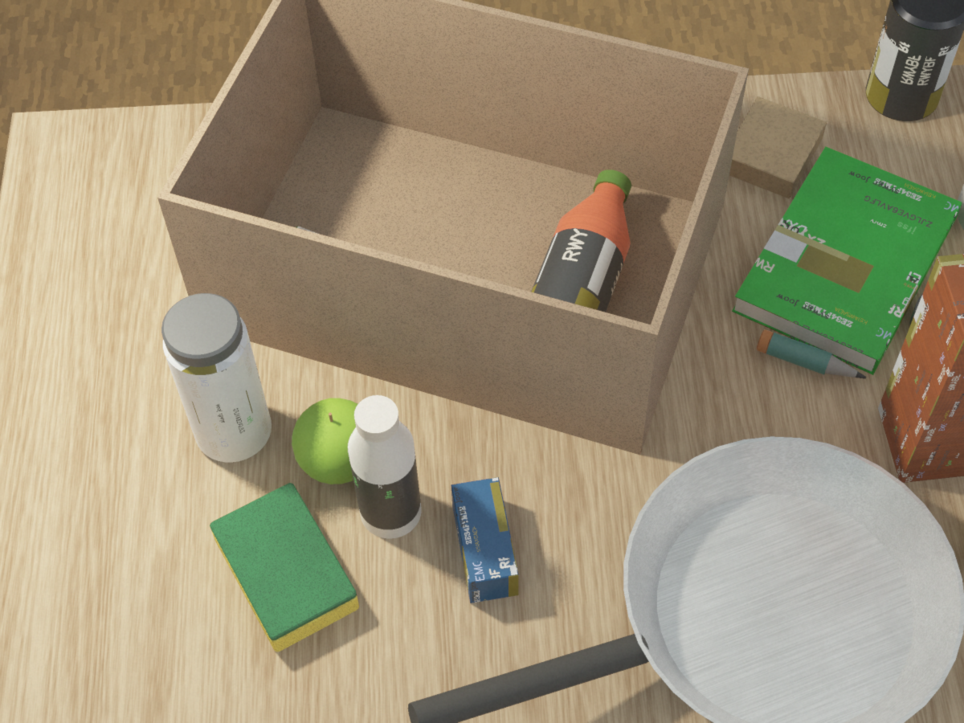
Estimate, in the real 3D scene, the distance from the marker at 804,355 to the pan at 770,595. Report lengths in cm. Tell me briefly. The straight-line distance between the marker at 804,355 and the pan at 770,595 is 20.6 centimeters.
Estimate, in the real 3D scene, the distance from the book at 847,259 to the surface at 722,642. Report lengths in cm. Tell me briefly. The straight-line distance between the book at 847,259 and the surface at 722,642 is 35.3 centimeters.
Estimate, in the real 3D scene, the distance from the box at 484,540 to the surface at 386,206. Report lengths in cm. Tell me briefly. The straight-line distance between the box at 484,540 and the surface at 386,206 is 34.9 centimeters.
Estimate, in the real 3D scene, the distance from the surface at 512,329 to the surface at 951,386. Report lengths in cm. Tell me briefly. The straight-line distance between the surface at 512,329 and the surface at 951,386 is 30.9 centimeters.
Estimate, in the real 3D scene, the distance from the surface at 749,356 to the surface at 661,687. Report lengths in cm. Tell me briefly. The straight-line distance between the surface at 749,356 and the surface at 661,687 is 29.3 centimeters.
